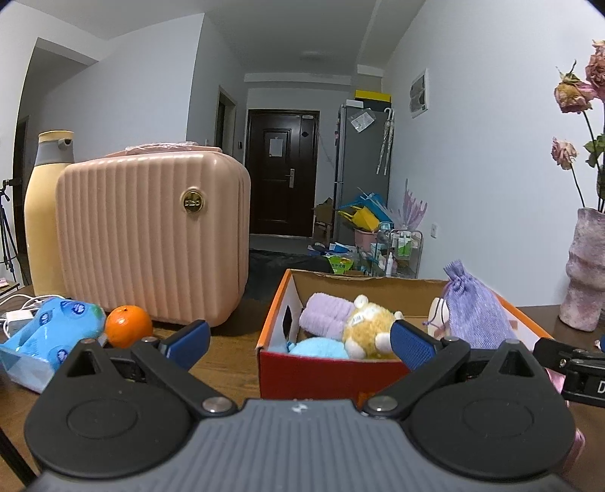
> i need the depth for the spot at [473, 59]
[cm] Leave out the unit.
100.4
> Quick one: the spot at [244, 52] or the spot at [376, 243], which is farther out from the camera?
spot at [244, 52]
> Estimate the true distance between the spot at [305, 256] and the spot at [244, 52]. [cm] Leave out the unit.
336.3
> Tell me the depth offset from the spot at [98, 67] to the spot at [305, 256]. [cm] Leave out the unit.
-85.7
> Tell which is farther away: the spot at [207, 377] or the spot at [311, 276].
spot at [311, 276]
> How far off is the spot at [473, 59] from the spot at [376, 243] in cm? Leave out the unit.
157.5
